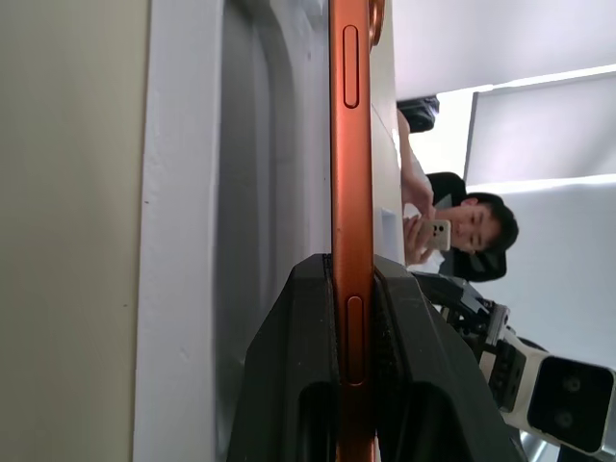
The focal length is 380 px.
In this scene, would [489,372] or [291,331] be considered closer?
[291,331]

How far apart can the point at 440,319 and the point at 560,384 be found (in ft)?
0.632

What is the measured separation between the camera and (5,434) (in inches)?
2.61

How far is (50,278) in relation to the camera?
7.3 centimetres

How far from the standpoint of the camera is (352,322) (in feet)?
0.250

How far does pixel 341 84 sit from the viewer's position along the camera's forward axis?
0.270 ft

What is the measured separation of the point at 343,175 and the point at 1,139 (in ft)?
0.209

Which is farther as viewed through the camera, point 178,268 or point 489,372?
point 489,372

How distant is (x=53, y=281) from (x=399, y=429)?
70mm

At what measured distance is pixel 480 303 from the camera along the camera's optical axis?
0.760ft

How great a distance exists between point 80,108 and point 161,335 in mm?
53

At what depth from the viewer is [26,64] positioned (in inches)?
2.80

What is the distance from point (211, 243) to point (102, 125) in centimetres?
3.6

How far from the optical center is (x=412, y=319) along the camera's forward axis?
6.6 centimetres

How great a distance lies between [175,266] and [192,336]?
1.6cm

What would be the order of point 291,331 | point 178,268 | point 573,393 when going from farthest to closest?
1. point 573,393
2. point 178,268
3. point 291,331

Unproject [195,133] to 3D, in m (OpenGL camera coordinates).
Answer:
(-0.026, 0.023, -0.088)

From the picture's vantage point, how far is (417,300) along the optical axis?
71 millimetres

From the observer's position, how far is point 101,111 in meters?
0.084

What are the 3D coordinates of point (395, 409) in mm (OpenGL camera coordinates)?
(14, -29, -62)

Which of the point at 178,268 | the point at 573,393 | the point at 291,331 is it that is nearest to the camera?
the point at 291,331

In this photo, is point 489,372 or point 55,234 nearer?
point 55,234

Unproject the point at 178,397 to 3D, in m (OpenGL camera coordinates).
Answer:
(-0.028, -0.036, -0.082)
